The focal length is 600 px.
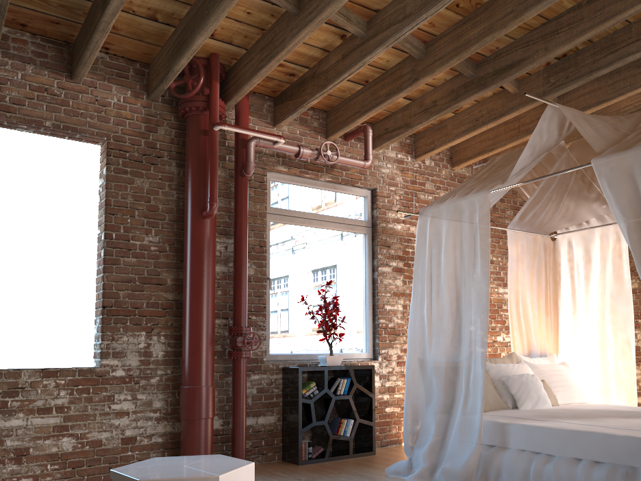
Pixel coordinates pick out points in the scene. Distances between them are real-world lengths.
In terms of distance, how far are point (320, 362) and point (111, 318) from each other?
187cm

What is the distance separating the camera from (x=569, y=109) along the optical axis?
4109 mm

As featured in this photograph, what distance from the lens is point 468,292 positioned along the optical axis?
4.35m

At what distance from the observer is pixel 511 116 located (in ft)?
18.8

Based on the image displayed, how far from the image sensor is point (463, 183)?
5.15 m

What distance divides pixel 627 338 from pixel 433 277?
2.01 m

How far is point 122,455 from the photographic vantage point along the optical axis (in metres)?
4.64

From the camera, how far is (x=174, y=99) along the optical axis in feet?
17.6

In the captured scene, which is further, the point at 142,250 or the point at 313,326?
the point at 313,326

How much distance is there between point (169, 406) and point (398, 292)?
105 inches

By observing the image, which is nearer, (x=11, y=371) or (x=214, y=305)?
(x=11, y=371)

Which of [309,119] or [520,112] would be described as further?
[309,119]

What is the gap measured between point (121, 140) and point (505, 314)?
476 centimetres

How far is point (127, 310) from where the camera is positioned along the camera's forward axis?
4.84 metres

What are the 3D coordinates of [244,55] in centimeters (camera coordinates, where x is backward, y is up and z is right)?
(-512, 150, -62)

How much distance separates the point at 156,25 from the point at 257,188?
158 centimetres

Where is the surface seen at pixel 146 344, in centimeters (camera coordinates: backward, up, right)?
(-488, -83, -139)

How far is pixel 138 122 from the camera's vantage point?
5159mm

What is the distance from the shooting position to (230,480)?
247cm

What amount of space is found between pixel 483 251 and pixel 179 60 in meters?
2.64

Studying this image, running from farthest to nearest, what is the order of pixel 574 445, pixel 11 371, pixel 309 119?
pixel 309 119
pixel 11 371
pixel 574 445

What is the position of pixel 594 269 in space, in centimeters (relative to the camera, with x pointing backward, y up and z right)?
(-551, -27, 256)

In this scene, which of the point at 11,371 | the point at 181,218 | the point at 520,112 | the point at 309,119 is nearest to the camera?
the point at 11,371
